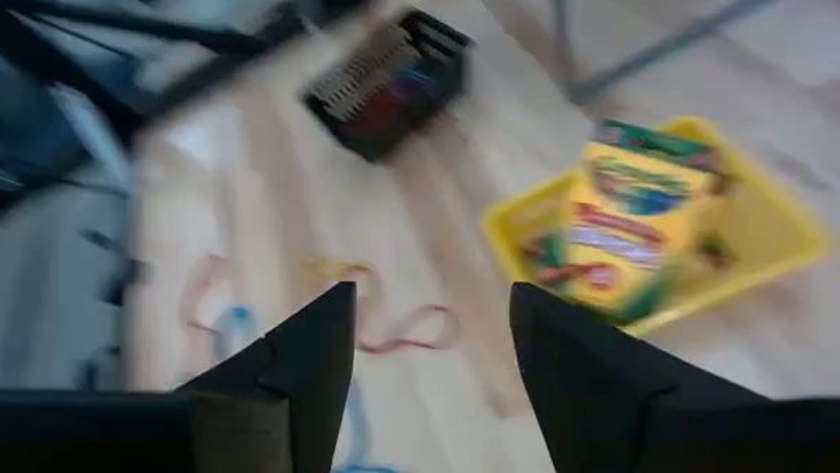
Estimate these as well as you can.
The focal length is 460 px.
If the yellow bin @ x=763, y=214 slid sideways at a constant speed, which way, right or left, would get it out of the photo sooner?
Right
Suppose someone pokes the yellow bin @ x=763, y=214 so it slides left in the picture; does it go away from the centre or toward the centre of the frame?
Toward the centre
